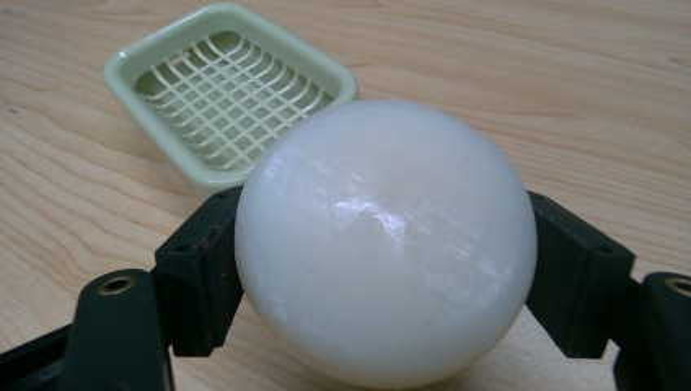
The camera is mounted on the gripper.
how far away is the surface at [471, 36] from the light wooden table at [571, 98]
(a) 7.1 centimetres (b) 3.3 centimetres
(a) 7.1 centimetres
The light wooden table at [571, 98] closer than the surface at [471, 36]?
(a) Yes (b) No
(a) Yes
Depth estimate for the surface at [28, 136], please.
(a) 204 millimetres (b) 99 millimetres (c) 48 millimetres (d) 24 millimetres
(a) 204 millimetres
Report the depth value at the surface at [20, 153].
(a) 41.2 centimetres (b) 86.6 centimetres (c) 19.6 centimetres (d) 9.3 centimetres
(c) 19.6 centimetres
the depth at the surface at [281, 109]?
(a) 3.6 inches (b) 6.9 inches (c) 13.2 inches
(b) 6.9 inches
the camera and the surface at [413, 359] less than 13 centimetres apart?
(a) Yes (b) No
(a) Yes
